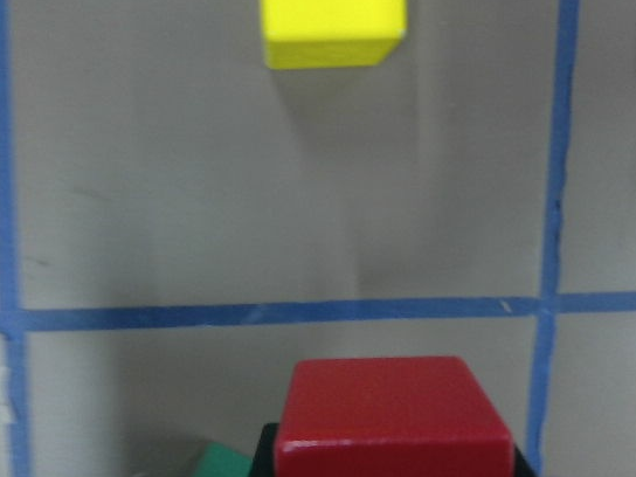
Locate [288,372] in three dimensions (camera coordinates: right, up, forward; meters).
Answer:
(-0.014, -0.062, 0.248)

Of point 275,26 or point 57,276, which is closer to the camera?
point 275,26

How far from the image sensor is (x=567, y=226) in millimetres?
252

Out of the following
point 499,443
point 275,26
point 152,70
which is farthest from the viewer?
point 152,70

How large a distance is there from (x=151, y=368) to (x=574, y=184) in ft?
0.693

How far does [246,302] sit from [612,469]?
0.203 m

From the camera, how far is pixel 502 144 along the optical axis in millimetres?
246

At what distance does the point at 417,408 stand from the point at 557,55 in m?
0.190

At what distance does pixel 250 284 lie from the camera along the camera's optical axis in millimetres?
243

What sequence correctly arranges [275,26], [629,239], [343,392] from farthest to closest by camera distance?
[629,239] → [275,26] → [343,392]

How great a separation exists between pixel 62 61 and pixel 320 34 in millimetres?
112

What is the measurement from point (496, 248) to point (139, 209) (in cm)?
16.1

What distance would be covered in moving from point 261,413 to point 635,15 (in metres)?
0.250

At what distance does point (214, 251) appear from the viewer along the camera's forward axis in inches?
9.45

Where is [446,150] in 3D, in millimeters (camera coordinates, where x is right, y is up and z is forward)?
(58, 40, 244)

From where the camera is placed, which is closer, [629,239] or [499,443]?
[499,443]

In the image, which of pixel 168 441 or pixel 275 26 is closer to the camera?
pixel 275 26

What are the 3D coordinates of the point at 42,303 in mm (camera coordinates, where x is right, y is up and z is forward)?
(-118, -28, 236)

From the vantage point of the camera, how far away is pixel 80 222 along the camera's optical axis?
0.770 ft

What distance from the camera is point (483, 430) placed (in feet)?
0.380

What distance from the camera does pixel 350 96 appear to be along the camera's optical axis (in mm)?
238

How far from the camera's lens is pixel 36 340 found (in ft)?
0.780

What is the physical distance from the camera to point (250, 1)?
23.1cm
